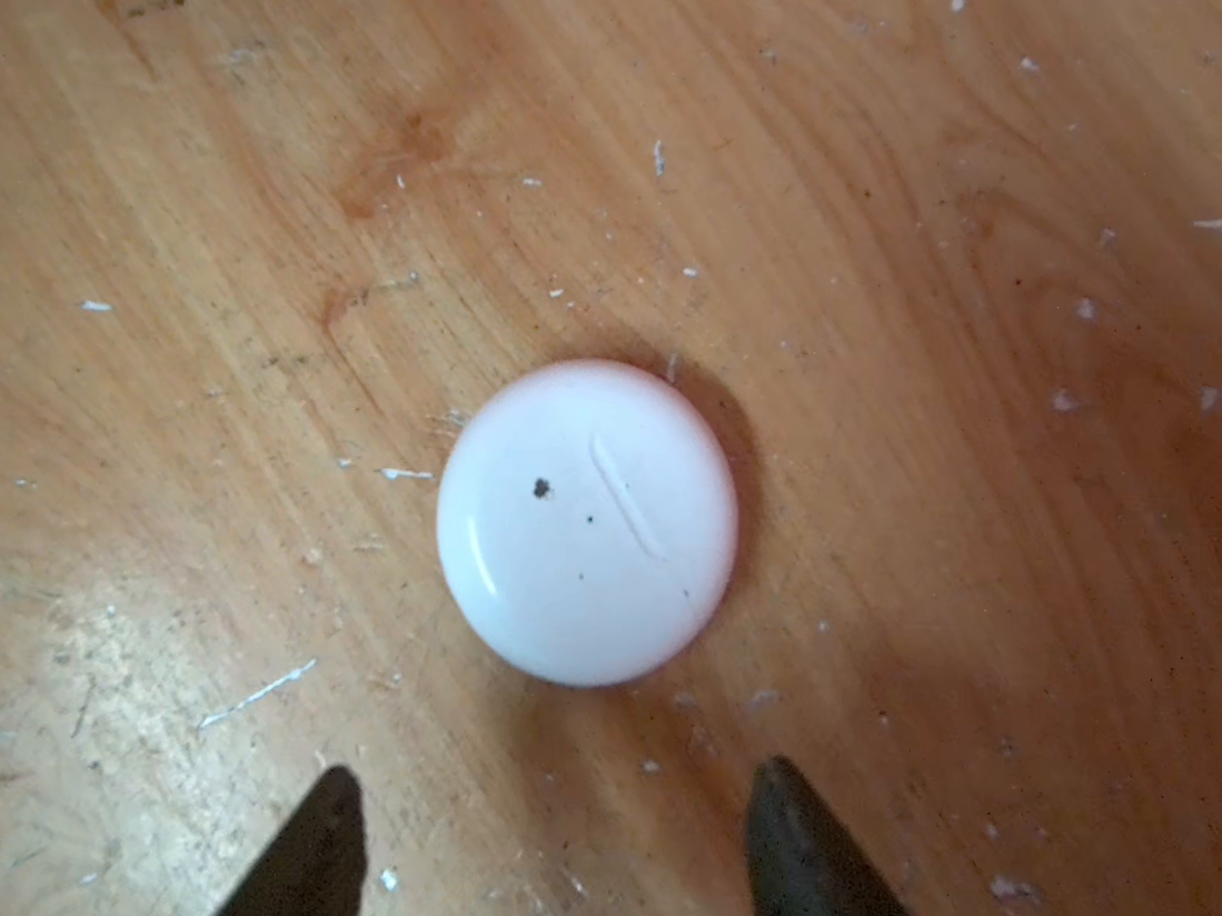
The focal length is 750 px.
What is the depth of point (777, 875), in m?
0.085
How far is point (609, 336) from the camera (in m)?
0.144
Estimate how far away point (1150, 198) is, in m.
0.150
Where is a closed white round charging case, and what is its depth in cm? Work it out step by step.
Position in the image: (587, 525)
Opposite edges: (482, 406), (693, 641)
Apparent size = √((693 - 482)² + (641 - 406)²) = 316 px
Physical size ≈ 4.9 cm
Distance = focal length · physical size / apparent size = 750 · 4.9 / 316 = 11.6 cm
